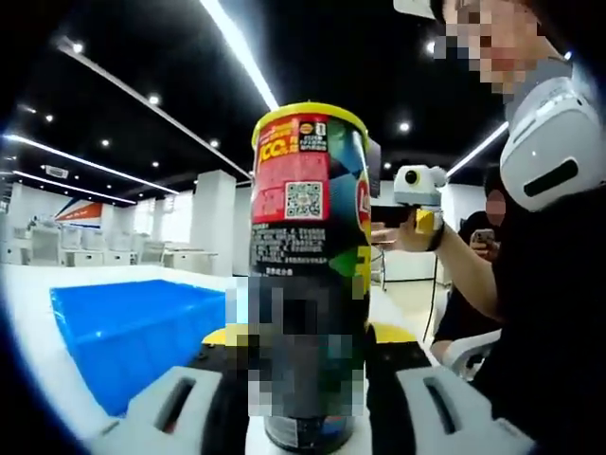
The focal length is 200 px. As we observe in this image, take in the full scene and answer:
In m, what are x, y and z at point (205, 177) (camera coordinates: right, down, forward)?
(-2.523, -1.276, 4.251)

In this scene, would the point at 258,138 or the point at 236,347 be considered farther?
the point at 258,138

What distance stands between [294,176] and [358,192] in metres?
0.030

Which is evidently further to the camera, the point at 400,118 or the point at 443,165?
the point at 443,165

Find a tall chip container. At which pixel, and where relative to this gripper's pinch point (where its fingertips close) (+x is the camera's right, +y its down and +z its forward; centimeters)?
[307, 256], offset (0.1, -4.0, -4.5)

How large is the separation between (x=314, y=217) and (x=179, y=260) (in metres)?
3.078

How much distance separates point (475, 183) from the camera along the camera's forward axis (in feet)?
12.656

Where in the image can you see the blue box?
(123,332)

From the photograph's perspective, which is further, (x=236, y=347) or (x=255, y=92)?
(x=255, y=92)

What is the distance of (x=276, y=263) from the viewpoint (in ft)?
0.266

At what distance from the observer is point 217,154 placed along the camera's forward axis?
366.9 centimetres

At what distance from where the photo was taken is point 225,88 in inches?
78.86

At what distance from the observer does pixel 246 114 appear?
2630mm

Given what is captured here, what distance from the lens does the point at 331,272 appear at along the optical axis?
80 millimetres

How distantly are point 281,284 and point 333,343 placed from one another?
0.112 ft

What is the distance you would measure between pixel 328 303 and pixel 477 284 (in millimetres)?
375

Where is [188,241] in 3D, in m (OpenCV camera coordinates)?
(-3.100, 0.271, 4.434)

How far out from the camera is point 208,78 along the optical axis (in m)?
1.736

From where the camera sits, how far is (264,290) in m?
0.082
